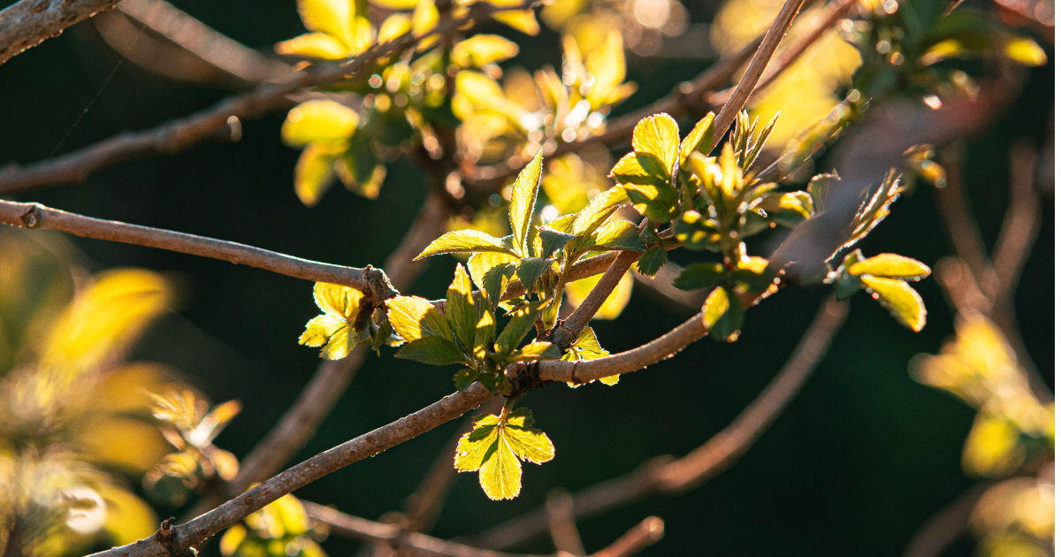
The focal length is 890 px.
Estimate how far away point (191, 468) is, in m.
0.357
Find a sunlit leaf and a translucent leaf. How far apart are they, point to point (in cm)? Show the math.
Sunlit leaf: pixel (465, 244), depth ≈ 23.5 cm
Translucent leaf: pixel (524, 202), depth ≈ 24.1 cm
Difference in the image plane ≈ 1.9 cm
Depth difference = 24.1 − 23.5 = 0.6 cm
Straight-line distance = √(difference in the image plane² + depth difference²) = √(1.9² + 0.6²) = 2.0 cm
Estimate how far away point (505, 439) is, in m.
0.237
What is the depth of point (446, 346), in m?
0.225
